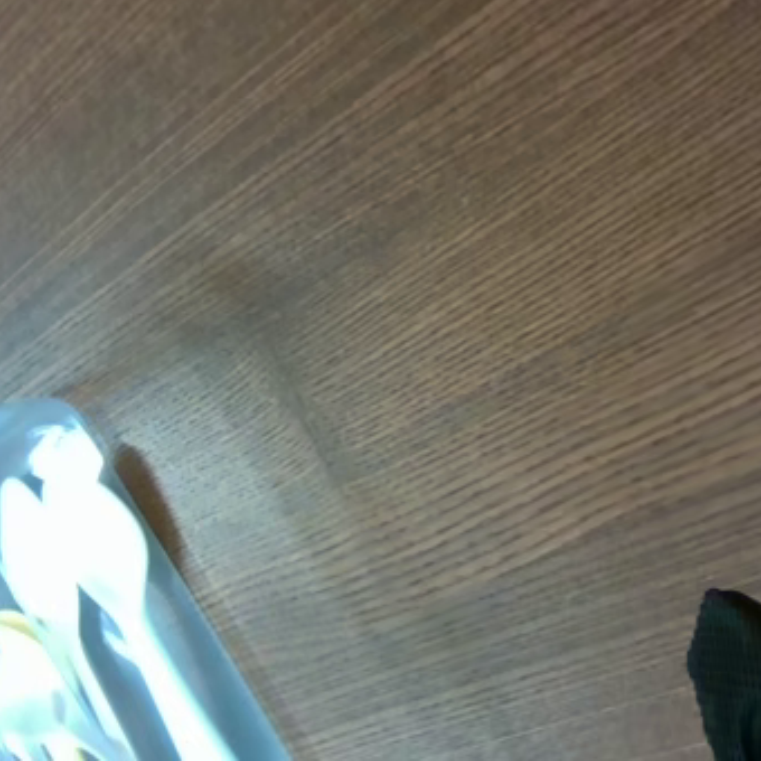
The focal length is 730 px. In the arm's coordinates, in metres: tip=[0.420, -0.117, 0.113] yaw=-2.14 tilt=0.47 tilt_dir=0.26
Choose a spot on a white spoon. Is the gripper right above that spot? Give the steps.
White spoon: pixel (106, 547)
Spot straight below the gripper: (493, 428)
Gap right in the picture ≈ -0.137 m
Gap up in the picture ≈ -0.055 m
Picture right, in the arm's axes = (cos(yaw), sin(yaw)) = (cos(-2.14), sin(-2.14)) = (-0.539, -0.842)
Picture up, in the arm's axes = (-sin(yaw), cos(yaw)) = (0.842, -0.539)
Move = gap right * picture right + gap up * picture up = -0.137 * (-0.539, -0.842) + (-0.055) * (0.842, -0.539) = (0.028, 0.145) m
New position = tip + move = (0.420, -0.117) + (0.028, 0.145) = (0.448, 0.028) m
Length of the move = sqrt(0.028^2 + 0.145^2) = 0.148 m
Lined up (within 0.02 m)? 0.148 >= 0.02, so no
